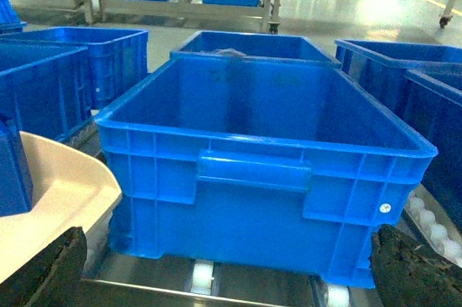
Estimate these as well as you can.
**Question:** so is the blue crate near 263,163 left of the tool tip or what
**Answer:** Nope.

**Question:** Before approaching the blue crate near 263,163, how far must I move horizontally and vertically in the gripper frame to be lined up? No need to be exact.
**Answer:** In the end effector's frame, pointing the fingers straight at the blue crate near 263,163 calls for a shift of 0.05 m right and 0.09 m down.

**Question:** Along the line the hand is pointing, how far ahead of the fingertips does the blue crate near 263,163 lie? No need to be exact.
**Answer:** Along the gripper's pointing direction, the blue crate near 263,163 lies ahead of the fingertips by 0.20 m.

